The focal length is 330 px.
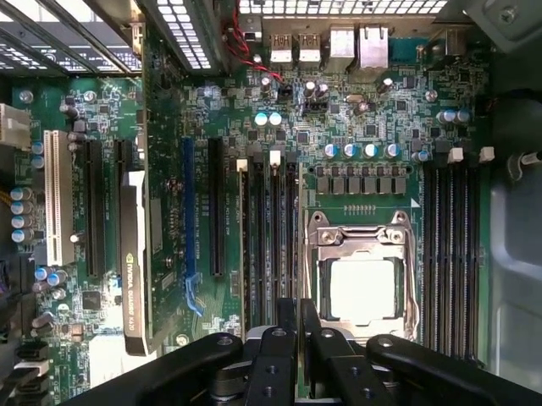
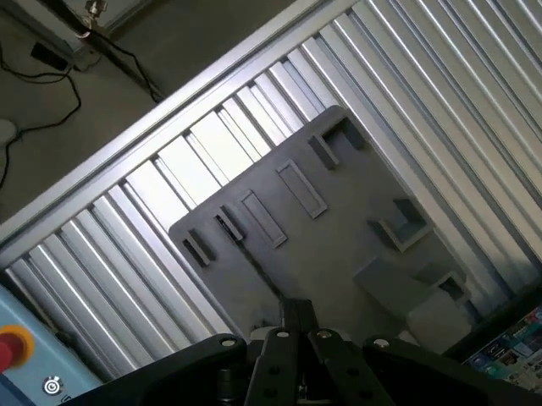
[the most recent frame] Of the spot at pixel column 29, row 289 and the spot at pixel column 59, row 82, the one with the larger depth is the spot at pixel column 59, row 82.
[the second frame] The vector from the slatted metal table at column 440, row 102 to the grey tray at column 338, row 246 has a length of 177 mm.
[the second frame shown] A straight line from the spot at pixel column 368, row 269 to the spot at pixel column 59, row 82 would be 1361 mm long.
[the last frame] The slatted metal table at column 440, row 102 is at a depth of 330 mm.
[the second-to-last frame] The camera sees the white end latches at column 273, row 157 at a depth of 206 mm.
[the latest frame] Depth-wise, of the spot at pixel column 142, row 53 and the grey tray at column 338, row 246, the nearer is the grey tray at column 338, row 246.
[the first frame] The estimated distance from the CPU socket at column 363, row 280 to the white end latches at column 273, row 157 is 100 mm.
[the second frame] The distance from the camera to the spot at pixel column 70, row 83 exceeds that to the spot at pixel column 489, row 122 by 889 mm.
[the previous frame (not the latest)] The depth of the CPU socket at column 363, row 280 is 221 mm.
